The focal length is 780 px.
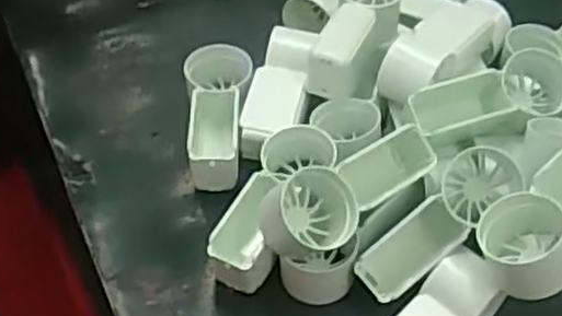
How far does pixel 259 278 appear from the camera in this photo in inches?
15.87

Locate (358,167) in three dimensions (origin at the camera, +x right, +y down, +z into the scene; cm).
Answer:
(4.2, 0.5, 42.0)

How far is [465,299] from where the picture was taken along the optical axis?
0.364m

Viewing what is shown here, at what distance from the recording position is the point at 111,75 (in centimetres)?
50.6

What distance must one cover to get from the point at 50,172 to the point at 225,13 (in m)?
0.297

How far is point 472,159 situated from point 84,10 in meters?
0.291

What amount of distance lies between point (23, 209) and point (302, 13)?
0.397 meters

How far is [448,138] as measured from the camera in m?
0.414

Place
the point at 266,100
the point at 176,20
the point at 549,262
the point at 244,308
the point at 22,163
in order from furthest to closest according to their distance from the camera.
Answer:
the point at 22,163
the point at 176,20
the point at 266,100
the point at 244,308
the point at 549,262

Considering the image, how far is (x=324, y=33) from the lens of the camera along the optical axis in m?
0.461

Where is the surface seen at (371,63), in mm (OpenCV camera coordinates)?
(58, -59, 493)

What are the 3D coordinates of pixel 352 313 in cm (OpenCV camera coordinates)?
(3.6, 7.9, 39.5)

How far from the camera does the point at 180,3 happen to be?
1.858 feet

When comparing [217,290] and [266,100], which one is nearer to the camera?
[217,290]

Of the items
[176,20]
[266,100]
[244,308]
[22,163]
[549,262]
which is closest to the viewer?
[549,262]

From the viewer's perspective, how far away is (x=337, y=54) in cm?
44.5

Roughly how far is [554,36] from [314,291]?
0.796ft

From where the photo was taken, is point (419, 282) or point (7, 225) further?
point (7, 225)

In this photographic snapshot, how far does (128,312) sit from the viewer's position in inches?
15.79

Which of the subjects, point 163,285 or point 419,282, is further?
point 163,285

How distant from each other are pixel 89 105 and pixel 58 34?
7.1 centimetres

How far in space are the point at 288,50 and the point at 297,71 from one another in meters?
0.015

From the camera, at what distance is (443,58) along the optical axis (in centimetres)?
43.7
